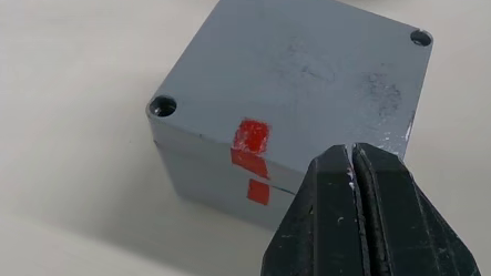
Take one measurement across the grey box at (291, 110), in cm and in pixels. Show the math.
Real span ~ 7.4 cm
Endpoints: (172, 70), (405, 149)
Span in the image = sqrt((405 - 172)**2 + (149 - 70)**2) = 246 px
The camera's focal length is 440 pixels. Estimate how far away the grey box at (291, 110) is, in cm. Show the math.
Distance from the camera = focal length * real span / span in the image = 440 * 7.4 / 246 = 13.2 cm
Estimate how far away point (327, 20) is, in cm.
15.4
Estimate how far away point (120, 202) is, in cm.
16.1
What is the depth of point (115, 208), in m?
0.16
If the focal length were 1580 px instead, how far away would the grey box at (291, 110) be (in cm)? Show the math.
Distance from the camera = focal length * real span / span in the image = 1580 * 7.4 / 246 = 47.5 cm
